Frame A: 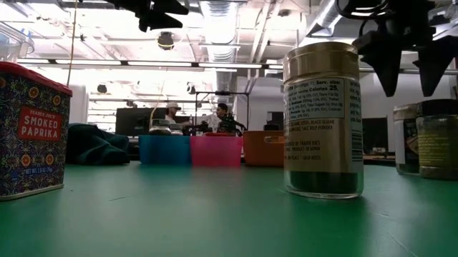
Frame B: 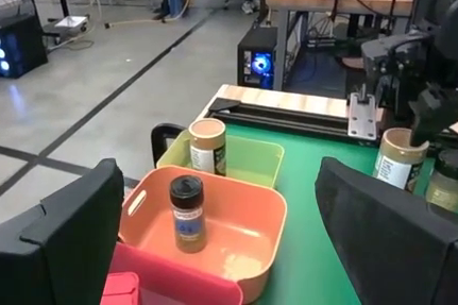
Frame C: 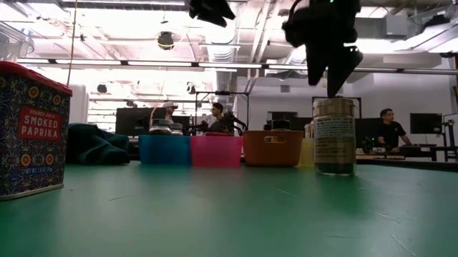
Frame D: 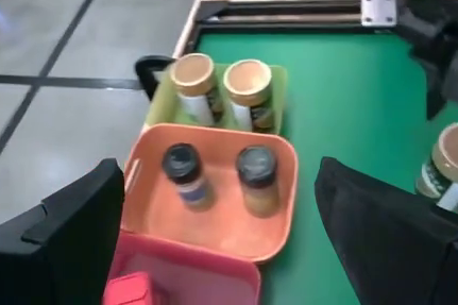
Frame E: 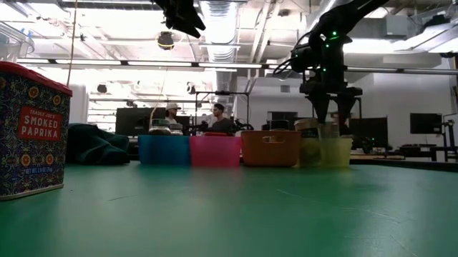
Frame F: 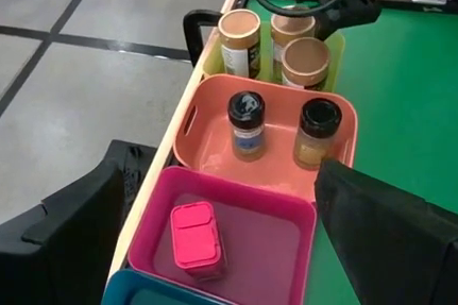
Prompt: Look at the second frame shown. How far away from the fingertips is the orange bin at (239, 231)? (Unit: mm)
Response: About 430 mm from the orange bin at (239, 231).

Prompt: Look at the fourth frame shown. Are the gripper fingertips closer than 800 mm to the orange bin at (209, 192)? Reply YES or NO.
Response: YES

